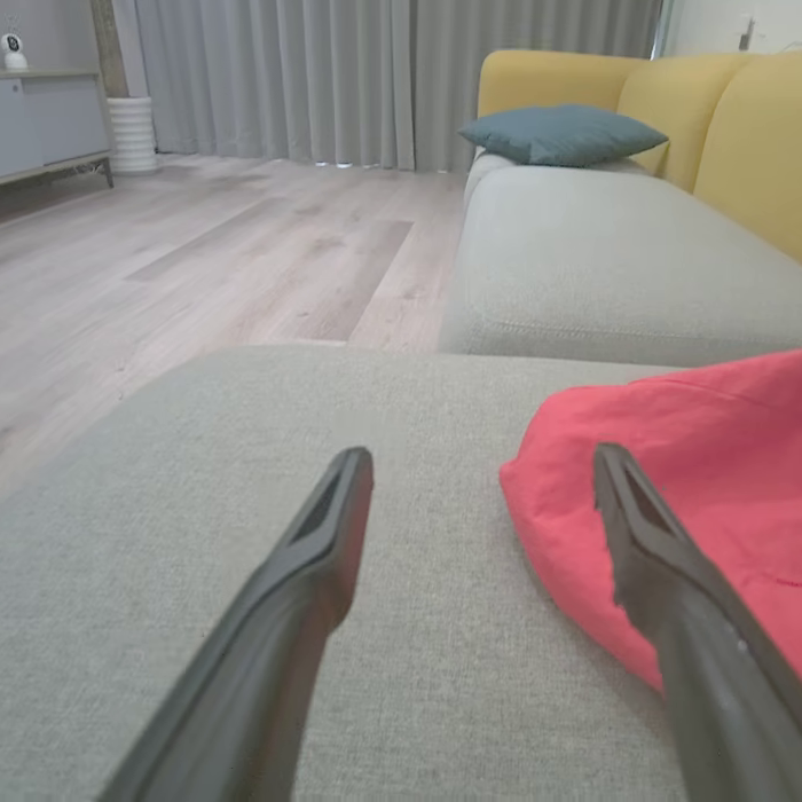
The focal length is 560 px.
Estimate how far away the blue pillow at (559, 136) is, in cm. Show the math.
Real span ~ 62.1 cm
Opposite edges: (462, 136), (665, 136)
Span in the image = 665 - 462 = 203 px
Distance from the camera = focal length * real span / span in the image = 560 * 62.1 / 203 = 171.3 cm
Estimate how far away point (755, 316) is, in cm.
65.7
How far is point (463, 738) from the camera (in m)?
0.20
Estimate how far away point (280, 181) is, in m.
2.95
